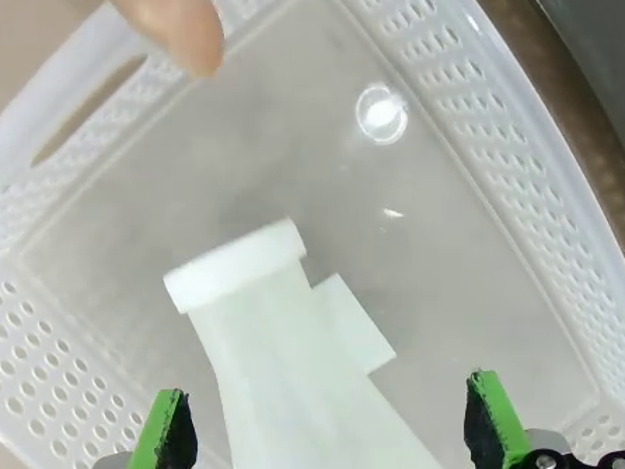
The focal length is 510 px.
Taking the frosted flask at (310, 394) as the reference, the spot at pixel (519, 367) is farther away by 68 millimetres.
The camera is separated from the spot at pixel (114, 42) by 119 millimetres.
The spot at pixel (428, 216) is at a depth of 211 millimetres.
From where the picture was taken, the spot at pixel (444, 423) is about 243 millimetres away.
